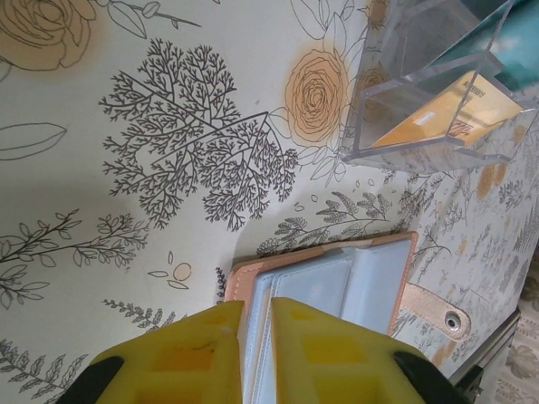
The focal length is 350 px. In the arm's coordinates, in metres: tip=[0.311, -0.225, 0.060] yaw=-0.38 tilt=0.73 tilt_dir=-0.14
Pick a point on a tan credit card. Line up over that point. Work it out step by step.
Tan credit card: at (487, 109)
Going straight down, the gripper lands at: (176, 257)
Gap right in the image ≈ 0.155 m
Gap up in the image ≈ 0.044 m
Image right, in the arm's axes = (cos(yaw), sin(yaw)) = (cos(-0.38), sin(-0.38)) = (0.929, -0.371)
Image up, in the arm's axes = (-sin(yaw), cos(yaw)) = (0.371, 0.929)
Move = gap right × image right + gap up × image up = 0.155 × (0.929, -0.371) + 0.044 × (0.371, 0.929) = (0.160, -0.017) m
Target = tip + move = (0.311, -0.225) + (0.160, -0.017) = (0.471, -0.242) m
Distance to move = √(0.160² + (-0.017)²) = 0.161 m
Lined up before moving (within 0.02 m)? 0.161 ≥ 0.02, so no
